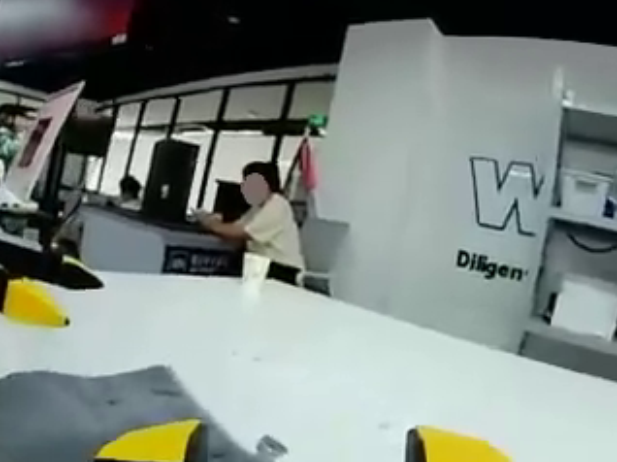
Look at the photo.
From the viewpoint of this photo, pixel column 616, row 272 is 1.95m away.
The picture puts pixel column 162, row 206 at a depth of 2.88m.
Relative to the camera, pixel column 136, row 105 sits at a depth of 5.81m.
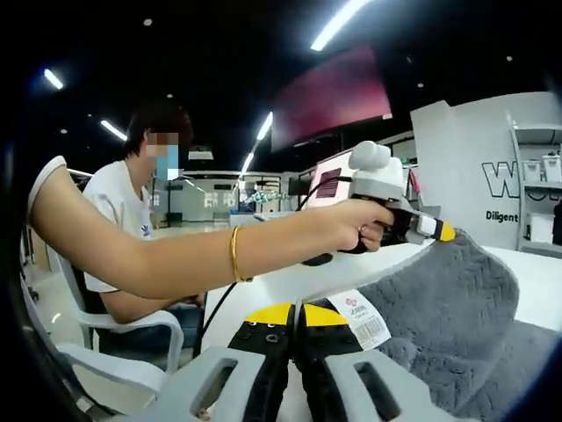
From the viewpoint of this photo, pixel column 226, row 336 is 0.18m away.
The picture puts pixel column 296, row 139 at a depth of 0.79m.
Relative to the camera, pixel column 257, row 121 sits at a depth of 3.41m.
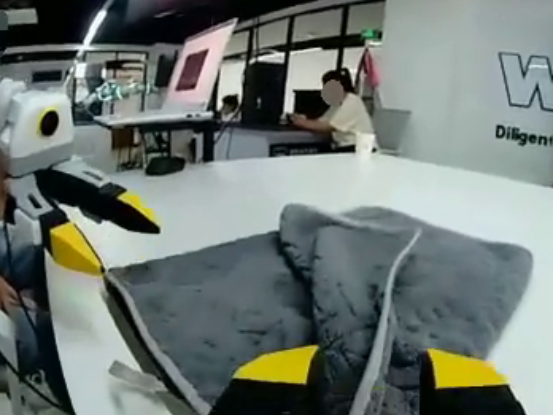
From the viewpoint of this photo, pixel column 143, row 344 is 0.20m away.
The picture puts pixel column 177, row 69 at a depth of 0.99m.
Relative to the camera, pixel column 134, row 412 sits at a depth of 0.14m.
